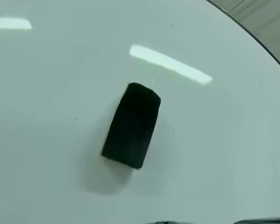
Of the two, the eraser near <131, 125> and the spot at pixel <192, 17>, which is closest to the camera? The eraser near <131, 125> sits closer.
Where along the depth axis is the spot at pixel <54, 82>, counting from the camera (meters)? Close to 0.206 meters.
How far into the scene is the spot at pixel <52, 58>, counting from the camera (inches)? The spot at pixel <52, 58> sits about 8.6 inches away.
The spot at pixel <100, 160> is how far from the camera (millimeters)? Somewhere near 188 millimeters.
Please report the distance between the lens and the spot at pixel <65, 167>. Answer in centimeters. Maybe 17.3 centimeters.
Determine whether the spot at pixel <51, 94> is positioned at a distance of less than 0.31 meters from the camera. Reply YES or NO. YES.
